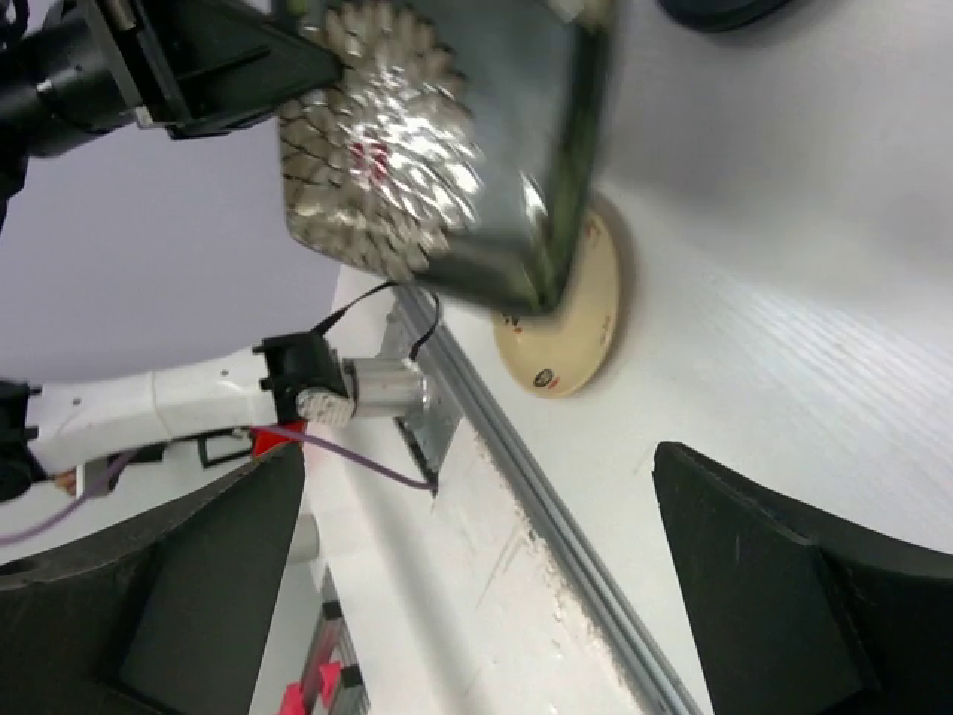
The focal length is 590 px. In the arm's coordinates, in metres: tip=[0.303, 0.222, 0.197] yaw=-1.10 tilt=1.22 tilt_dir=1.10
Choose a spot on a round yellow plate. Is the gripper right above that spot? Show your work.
Round yellow plate: pixel (554, 353)
Where the gripper would land: (877, 415)
Error right in the picture ≈ -0.222 m
Error up in the picture ≈ 0.036 m
Picture right, in the arm's axes = (cos(yaw), sin(yaw)) = (cos(-1.10), sin(-1.10)) = (0.454, -0.891)
Picture up, in the arm's axes = (-sin(yaw), cos(yaw)) = (0.891, 0.454)
Move = error right × picture right + error up × picture up = -0.222 × (0.454, -0.891) + 0.036 × (0.891, 0.454) = (-0.069, 0.214) m
New position = tip + move = (0.303, 0.222) + (-0.069, 0.214) = (0.234, 0.436) m
Distance to move = √((-0.069)² + 0.214²) = 0.225 m
Lined up (within 0.02 m)? 0.225 ≥ 0.02, so no
